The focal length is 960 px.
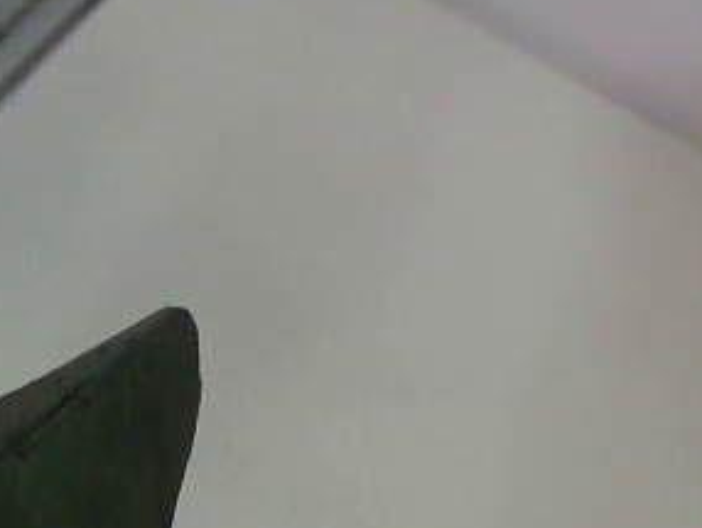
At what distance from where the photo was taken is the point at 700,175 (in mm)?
760

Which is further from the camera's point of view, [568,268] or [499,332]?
[568,268]

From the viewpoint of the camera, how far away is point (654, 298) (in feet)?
2.180

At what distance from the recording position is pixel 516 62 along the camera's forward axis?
2.501ft

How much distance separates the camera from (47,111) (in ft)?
1.941

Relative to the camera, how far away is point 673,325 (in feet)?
2.149

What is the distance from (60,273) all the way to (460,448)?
0.779 ft

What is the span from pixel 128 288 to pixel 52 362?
0.189 ft

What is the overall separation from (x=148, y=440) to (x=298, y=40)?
59.2cm

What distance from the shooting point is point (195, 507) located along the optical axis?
488 mm

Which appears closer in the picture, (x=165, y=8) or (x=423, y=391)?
(x=423, y=391)

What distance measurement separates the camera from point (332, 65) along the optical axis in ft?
2.270

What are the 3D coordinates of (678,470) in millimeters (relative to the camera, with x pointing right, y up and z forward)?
(207, -131, 587)

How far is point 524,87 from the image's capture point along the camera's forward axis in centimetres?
74.8

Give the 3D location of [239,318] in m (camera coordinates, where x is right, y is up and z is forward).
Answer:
(-0.061, -0.030, 0.554)

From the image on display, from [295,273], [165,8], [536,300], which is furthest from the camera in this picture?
[165,8]

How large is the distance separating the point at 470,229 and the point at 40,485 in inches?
21.90

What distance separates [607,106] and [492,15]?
0.122 metres

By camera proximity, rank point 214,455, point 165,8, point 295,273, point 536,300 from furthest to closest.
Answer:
1. point 165,8
2. point 536,300
3. point 295,273
4. point 214,455

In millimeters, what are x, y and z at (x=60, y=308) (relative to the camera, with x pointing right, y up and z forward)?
(-148, -22, 525)

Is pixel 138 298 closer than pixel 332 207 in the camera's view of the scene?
Yes

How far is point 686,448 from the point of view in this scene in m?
0.598

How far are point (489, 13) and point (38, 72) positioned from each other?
1.137ft
